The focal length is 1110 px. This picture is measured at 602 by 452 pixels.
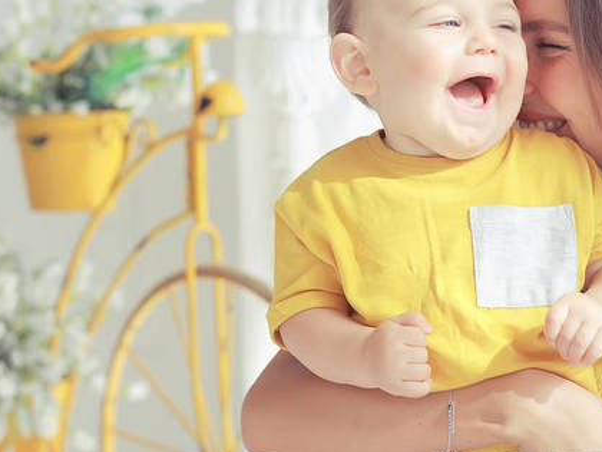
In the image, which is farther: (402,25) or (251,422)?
(251,422)

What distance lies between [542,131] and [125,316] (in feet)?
6.74

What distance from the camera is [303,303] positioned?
3.49ft

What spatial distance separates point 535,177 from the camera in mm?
1062

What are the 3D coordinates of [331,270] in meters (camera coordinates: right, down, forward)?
(0.03, 0.04, 1.08)

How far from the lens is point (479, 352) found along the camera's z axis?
101 centimetres

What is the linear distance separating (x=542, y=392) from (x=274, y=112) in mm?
1455

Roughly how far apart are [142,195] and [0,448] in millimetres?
735

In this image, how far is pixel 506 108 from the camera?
1035 mm

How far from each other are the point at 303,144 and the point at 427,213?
4.43 ft

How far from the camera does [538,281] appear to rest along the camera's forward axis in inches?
40.2

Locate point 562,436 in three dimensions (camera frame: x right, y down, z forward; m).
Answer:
(0.23, 0.19, 1.00)

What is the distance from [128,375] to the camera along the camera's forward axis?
3044 millimetres

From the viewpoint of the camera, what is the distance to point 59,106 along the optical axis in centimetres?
229

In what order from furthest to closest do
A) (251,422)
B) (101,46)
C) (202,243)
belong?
(202,243) > (101,46) > (251,422)

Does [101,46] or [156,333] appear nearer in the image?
[101,46]

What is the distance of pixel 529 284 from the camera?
3.34ft

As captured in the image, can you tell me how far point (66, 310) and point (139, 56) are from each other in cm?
80

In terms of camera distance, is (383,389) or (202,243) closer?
(383,389)

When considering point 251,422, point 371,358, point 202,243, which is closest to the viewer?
point 371,358

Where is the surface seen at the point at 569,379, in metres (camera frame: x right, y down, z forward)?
(0.25, 0.14, 1.03)

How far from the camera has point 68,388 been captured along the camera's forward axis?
8.11ft

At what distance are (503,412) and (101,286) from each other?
2.07 metres
